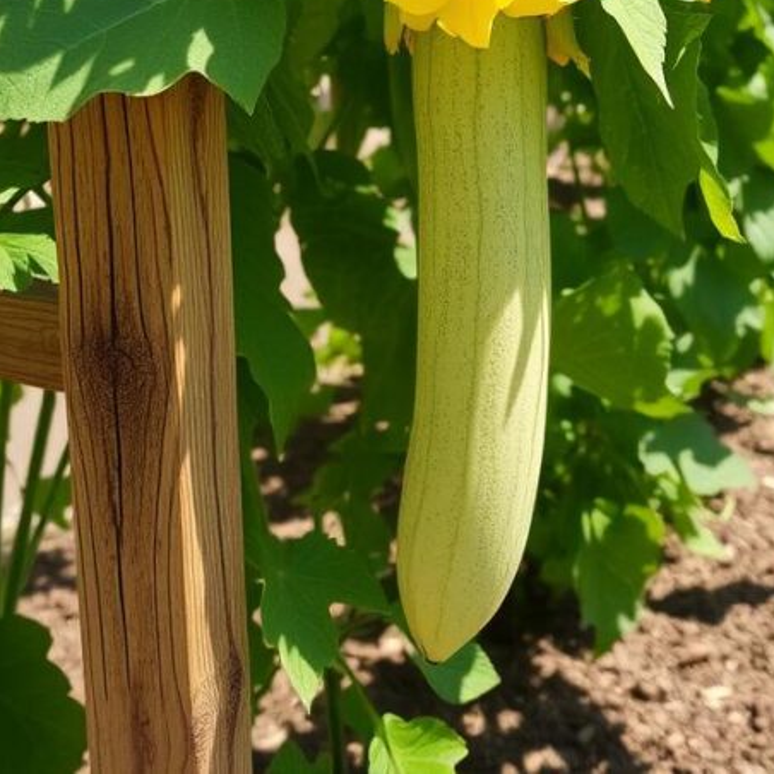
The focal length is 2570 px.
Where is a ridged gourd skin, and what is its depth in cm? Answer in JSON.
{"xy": [475, 331], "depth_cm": 152.9}
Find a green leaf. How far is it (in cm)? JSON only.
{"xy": [124, 12], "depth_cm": 142.2}
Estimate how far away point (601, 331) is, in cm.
211.6
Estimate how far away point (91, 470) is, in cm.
155.0
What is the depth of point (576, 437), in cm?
264.3
